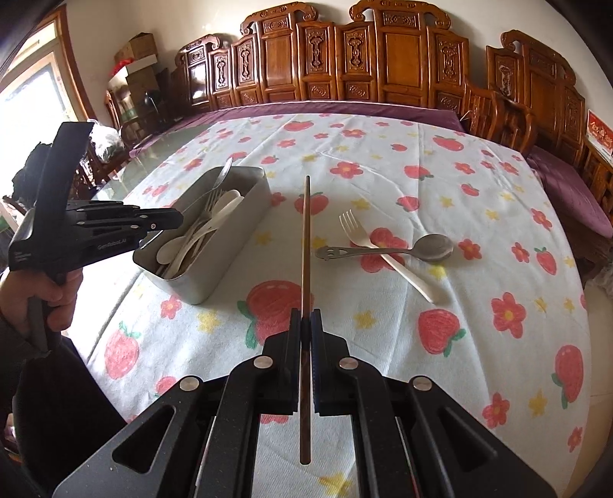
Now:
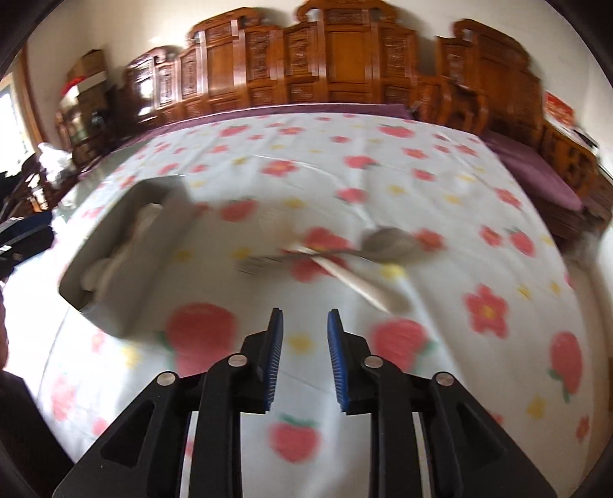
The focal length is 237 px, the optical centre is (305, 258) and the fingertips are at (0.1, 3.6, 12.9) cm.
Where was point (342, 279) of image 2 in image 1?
[400, 273]
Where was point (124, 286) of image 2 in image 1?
[210, 261]
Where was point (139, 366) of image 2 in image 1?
[216, 329]
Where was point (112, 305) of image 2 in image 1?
[195, 276]
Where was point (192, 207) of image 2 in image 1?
[269, 196]
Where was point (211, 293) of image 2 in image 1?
[290, 273]
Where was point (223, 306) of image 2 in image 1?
[301, 285]
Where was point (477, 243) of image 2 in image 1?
[508, 257]
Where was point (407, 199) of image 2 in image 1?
[454, 210]
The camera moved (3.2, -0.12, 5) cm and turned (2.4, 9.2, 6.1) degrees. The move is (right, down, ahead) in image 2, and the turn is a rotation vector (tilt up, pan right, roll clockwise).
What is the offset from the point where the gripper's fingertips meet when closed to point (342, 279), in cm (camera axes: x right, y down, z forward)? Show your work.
Match in image 1: (400, 273)
Lens distortion: too large to triangulate
Depth ≈ 20.6 cm
Right of the camera = (x - centre x) × depth / focal length = (342 - 305) × 20.6 / 237 = 3.2 cm
Down from the camera = (y - centre y) × depth / focal length = (279 - 258) × 20.6 / 237 = 1.8 cm
From the fingertips = (right, down, depth) - fingertips = (3.2, 1.8, 20.6) - (0.1, 3.6, 12.9) = (3.1, -1.8, 7.7) cm
If I closed now, would that point be between the fingertips? no
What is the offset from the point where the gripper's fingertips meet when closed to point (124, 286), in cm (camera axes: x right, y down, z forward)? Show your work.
Match in image 1: (210, 261)
Lens distortion: too large to triangulate
Depth ≈ 17.6 cm
Right of the camera ≈ -17.2 cm
Down from the camera ≈ 2.7 cm
From the fingertips = (right, down, depth) - fingertips = (-17.2, 2.7, 17.6) - (0.1, 3.6, 12.9) = (-17.3, -0.9, 4.7) cm
If I closed now, would that point be between the fingertips? no
